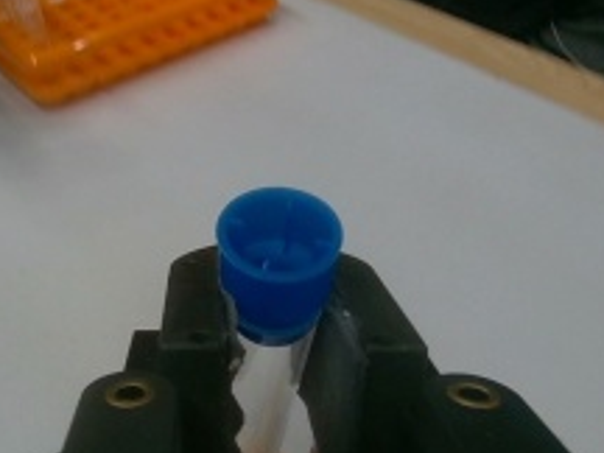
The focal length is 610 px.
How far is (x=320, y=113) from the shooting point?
457 mm

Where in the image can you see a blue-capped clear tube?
(278,269)

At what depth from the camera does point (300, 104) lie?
46.4 centimetres

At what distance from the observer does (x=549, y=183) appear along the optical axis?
1.347 feet

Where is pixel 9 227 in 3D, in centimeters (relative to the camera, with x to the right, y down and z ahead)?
(-17.9, 0.0, 35.1)

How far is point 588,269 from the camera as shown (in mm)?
357

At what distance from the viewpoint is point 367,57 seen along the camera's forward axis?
518 millimetres

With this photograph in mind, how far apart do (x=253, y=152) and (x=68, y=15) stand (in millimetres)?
189

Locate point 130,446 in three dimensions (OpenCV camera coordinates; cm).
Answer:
(-1.7, 2.2, 5.9)

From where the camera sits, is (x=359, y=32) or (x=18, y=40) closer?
(x=18, y=40)

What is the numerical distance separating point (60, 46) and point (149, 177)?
125 mm

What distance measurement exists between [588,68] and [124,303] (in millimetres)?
1773

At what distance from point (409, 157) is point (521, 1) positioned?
5.049ft

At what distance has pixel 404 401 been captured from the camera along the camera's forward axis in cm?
7.8

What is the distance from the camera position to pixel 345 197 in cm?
39.1

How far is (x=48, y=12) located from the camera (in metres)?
0.46

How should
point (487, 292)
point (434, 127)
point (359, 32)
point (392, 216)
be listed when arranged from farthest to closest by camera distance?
point (359, 32)
point (434, 127)
point (392, 216)
point (487, 292)

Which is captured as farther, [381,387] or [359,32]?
[359,32]
